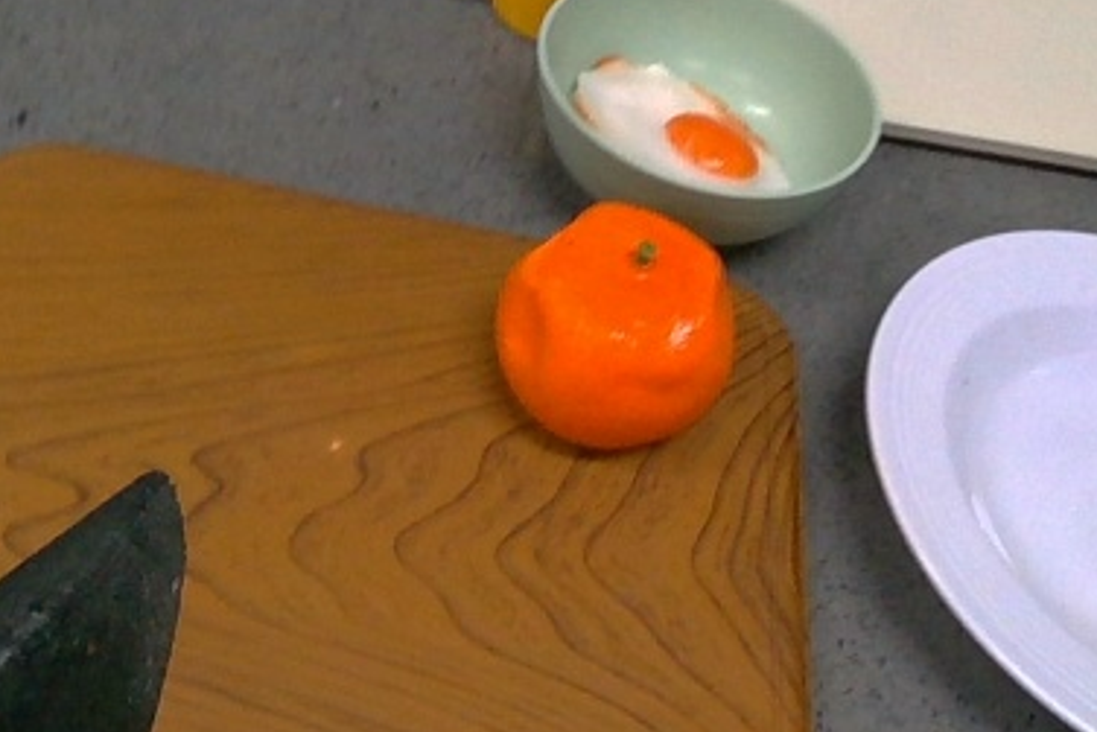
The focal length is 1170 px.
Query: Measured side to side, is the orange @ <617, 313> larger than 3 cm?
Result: yes
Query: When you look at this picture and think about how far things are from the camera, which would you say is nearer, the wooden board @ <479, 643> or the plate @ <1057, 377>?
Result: wooden board
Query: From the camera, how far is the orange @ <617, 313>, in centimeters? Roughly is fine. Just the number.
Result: 33
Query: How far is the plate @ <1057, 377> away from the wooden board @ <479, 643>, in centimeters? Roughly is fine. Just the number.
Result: 25
